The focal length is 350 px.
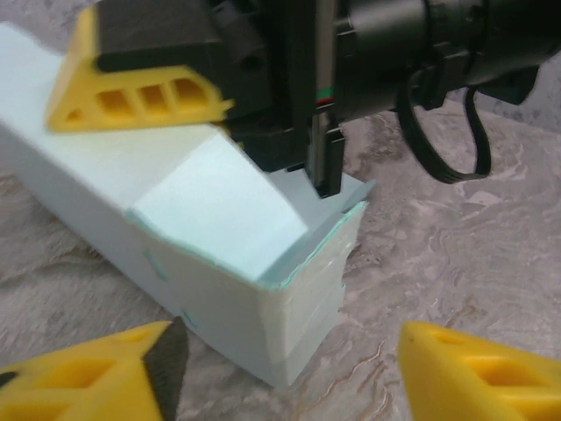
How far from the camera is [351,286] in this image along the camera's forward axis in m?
0.215

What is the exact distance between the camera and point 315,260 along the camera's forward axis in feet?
0.326

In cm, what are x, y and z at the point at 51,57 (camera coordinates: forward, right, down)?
(14.2, -9.7, -6.4)

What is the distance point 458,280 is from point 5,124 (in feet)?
0.826

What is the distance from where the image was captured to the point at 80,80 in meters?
0.097

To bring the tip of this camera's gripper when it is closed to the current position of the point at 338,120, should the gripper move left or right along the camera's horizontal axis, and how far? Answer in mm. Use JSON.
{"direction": "right", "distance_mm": 19}

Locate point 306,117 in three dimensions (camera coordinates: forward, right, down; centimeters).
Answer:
(11.4, 0.7, -3.1)

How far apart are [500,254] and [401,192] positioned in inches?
3.50

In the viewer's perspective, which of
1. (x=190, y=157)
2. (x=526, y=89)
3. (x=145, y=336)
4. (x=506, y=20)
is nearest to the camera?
(x=145, y=336)

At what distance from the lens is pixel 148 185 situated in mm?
96

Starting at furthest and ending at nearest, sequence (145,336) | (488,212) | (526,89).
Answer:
(488,212) → (526,89) → (145,336)

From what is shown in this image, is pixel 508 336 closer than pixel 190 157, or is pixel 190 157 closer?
pixel 190 157

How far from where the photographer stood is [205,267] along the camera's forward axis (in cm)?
9.6

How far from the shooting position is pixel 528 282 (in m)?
0.233

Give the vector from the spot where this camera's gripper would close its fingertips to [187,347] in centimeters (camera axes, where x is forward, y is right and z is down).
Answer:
(0.3, -2.9, 0.3)

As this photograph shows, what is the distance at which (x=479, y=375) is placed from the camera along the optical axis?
7.0 cm

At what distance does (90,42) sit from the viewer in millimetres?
95

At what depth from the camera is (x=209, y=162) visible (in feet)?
0.338

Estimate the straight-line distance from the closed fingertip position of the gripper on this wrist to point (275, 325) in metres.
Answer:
0.010

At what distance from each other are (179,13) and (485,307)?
0.226m

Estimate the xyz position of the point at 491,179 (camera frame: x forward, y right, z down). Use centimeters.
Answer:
(33.4, 20.2, -3.1)

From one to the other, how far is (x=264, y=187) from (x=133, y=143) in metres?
0.043

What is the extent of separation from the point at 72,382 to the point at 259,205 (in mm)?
62

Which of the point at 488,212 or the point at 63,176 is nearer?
the point at 63,176

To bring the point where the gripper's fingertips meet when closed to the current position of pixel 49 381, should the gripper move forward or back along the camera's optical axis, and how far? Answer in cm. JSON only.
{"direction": "back", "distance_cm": 3.1}

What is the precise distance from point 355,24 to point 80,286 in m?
0.192

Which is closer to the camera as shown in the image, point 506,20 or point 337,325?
point 506,20
